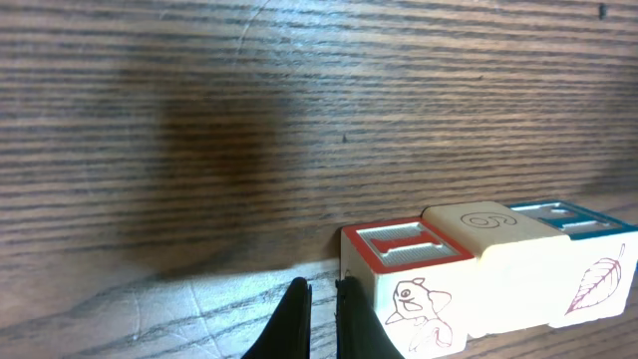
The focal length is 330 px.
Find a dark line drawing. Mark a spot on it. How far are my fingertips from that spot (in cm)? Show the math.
Where the fingertips would meet: pixel (317, 294), depth ≈ 9.5 cm
Dark line drawing: pixel (479, 219), depth ≈ 10.2 cm
Forward = object depth − fingertip depth = 10.2 − 9.5 = 0.7 cm
Right of the fingertips ≈ 5.1 cm
Down from the fingertips ≈ -2.1 cm
Straight-line distance = √(forward² + right² + down²) = √(0.7² + 5.1² + (-2.1)²) = 5.6 cm
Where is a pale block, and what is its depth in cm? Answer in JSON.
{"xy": [519, 247], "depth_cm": 8.8}
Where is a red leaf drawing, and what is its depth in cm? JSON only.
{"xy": [603, 274], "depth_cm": 9.7}
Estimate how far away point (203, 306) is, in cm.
10.4
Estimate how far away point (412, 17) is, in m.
0.095
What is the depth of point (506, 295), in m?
0.091
